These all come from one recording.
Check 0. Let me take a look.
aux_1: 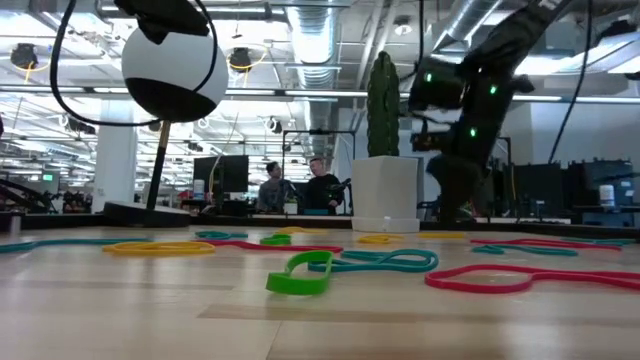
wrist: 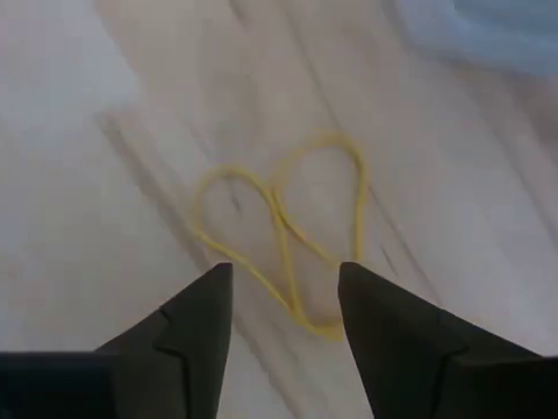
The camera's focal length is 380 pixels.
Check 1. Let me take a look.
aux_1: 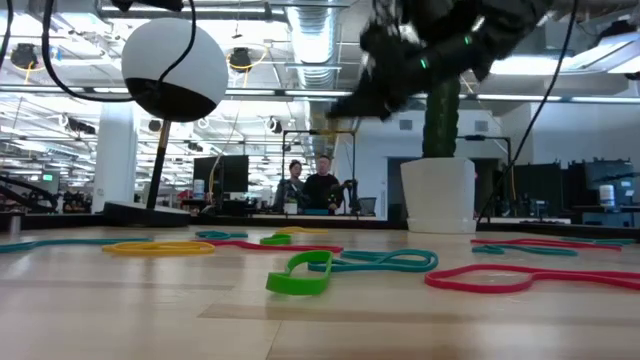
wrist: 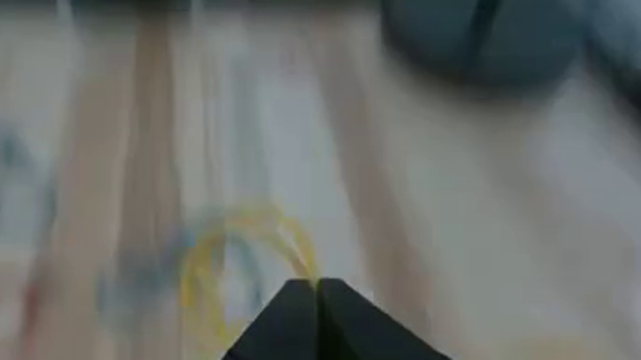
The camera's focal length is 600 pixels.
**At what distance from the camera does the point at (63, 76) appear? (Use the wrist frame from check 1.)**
411mm

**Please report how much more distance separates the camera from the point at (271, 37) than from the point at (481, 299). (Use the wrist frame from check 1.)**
161mm

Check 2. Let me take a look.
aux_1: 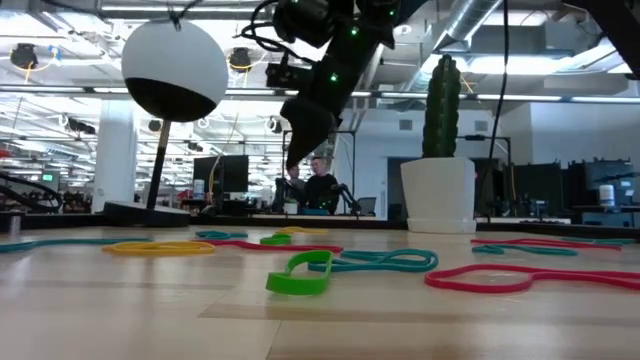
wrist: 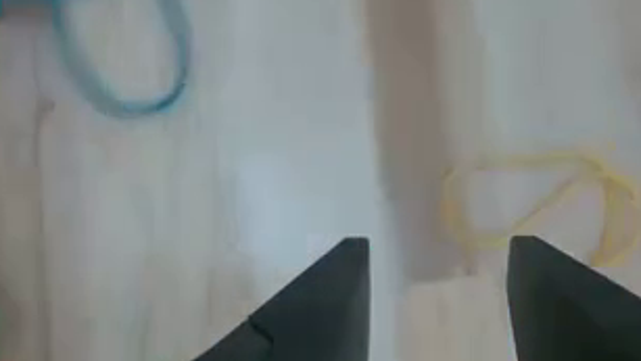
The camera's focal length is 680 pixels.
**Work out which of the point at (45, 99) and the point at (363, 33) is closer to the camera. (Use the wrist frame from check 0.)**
the point at (45, 99)

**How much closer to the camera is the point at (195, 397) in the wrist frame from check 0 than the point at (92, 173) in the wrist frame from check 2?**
129mm

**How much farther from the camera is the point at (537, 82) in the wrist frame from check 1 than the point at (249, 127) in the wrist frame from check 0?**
308mm

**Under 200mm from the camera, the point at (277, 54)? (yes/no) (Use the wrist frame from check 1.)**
no

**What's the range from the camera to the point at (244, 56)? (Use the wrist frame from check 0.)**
134mm

